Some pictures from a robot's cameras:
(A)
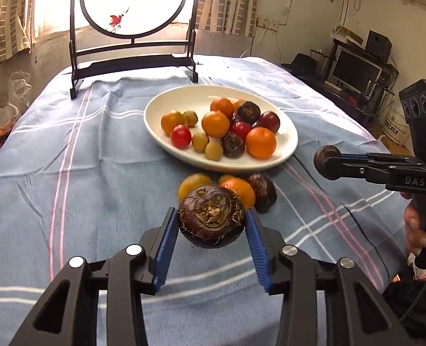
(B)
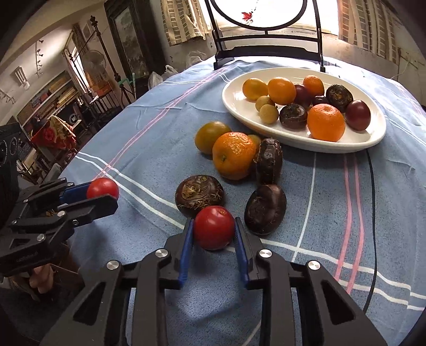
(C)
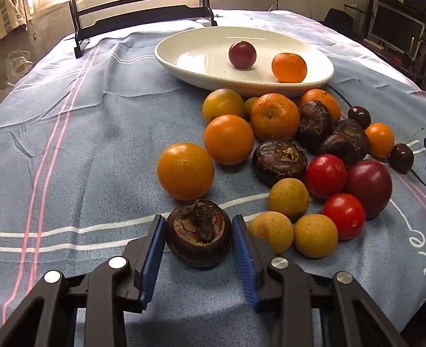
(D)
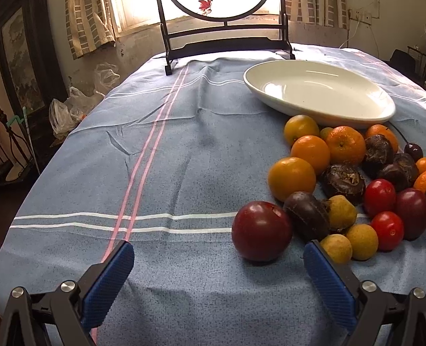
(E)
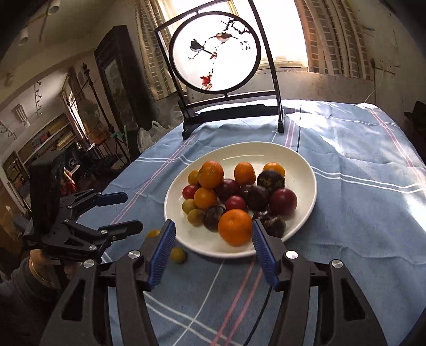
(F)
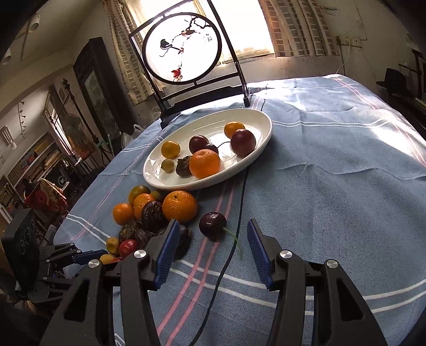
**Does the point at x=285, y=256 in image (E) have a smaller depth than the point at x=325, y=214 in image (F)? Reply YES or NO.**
YES

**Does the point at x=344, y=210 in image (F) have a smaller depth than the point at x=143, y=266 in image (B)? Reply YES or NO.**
NO

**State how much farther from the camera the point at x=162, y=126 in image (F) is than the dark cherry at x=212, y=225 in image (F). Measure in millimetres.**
Roughly 454 millimeters

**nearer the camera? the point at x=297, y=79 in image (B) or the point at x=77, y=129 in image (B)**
The point at x=297, y=79 in image (B)

